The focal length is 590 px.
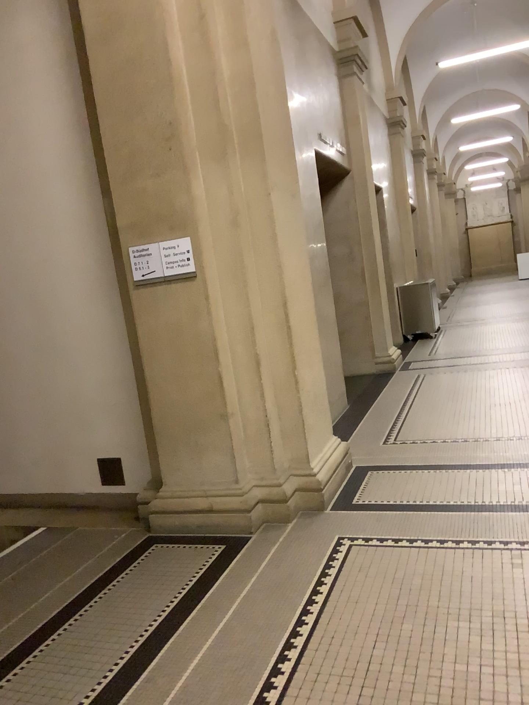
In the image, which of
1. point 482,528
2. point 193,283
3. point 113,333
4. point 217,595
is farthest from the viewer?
point 113,333

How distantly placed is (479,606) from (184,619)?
51.1 inches

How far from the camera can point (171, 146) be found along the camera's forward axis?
3447 mm

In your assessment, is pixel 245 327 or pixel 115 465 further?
pixel 115 465

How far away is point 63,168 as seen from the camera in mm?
4023

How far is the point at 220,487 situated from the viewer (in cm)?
367

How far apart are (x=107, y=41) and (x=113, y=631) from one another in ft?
10.4

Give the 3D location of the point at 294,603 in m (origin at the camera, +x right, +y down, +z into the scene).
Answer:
(0.13, 1.15, 2.68)

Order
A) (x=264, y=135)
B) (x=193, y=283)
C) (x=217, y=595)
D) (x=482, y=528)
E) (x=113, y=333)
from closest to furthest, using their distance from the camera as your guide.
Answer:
(x=217, y=595) < (x=482, y=528) < (x=193, y=283) < (x=264, y=135) < (x=113, y=333)

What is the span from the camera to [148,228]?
352 cm

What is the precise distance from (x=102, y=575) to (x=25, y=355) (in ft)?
6.27

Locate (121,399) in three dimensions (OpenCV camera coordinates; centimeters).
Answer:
(-102, 35, 416)

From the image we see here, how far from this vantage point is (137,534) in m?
3.79

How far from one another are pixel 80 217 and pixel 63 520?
2152 mm

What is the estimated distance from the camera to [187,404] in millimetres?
3635

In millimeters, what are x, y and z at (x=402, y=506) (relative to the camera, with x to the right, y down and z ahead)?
(830, 949, 3568)

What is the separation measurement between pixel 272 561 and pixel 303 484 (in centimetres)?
71

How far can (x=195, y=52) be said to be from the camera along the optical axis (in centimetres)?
344

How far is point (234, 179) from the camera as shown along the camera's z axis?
11.7ft

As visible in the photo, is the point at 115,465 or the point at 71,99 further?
the point at 115,465

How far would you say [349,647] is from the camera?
233 cm

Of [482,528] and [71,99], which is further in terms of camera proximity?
[71,99]

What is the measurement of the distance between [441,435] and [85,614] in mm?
3040
